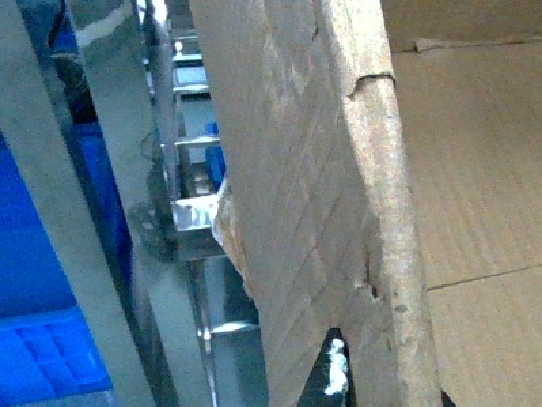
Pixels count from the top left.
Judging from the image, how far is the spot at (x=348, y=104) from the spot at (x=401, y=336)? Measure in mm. 32mm.
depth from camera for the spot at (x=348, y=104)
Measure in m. 0.076m.
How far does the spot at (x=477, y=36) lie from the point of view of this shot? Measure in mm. 342mm.
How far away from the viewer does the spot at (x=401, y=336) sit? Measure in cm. 6.5cm.
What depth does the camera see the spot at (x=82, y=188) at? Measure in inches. 16.0in.
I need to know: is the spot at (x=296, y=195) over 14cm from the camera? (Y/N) N.
